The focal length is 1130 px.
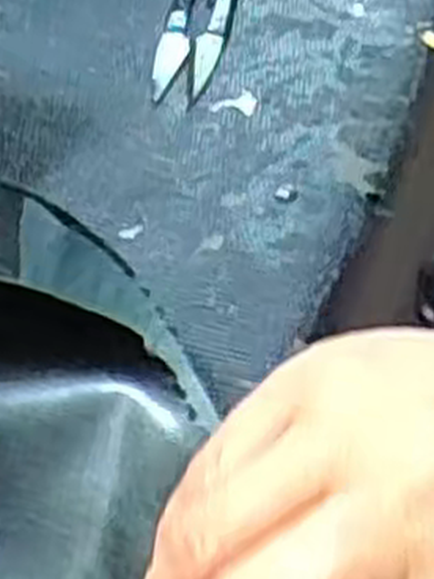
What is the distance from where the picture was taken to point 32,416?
264mm

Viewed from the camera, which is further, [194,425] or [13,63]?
[13,63]

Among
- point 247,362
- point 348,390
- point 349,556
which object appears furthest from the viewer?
point 247,362

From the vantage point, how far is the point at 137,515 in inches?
9.90

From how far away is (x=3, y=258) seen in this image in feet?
0.874

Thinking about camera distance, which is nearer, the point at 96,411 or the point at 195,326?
the point at 96,411

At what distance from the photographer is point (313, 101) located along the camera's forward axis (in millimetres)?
359

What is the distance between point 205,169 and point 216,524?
156 mm

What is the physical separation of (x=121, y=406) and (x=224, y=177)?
99 mm

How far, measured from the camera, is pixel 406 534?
187 millimetres

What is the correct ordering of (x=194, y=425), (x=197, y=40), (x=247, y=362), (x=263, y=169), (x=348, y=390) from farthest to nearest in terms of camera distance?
(x=197, y=40) → (x=263, y=169) → (x=247, y=362) → (x=194, y=425) → (x=348, y=390)

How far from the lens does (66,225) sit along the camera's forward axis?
0.849 ft

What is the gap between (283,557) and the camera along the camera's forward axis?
19.1cm

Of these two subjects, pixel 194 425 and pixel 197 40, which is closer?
pixel 194 425

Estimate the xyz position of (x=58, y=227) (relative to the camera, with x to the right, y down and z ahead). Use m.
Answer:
(-0.036, -0.014, 0.259)

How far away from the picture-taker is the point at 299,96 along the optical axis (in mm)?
360

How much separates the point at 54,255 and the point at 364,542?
0.355 ft

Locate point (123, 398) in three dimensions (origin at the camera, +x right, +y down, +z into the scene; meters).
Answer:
(-0.021, 0.024, 0.260)

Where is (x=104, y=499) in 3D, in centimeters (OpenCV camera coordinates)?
(-2.5, 4.5, 25.2)

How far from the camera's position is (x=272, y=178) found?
33.4 cm

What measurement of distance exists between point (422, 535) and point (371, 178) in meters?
0.169
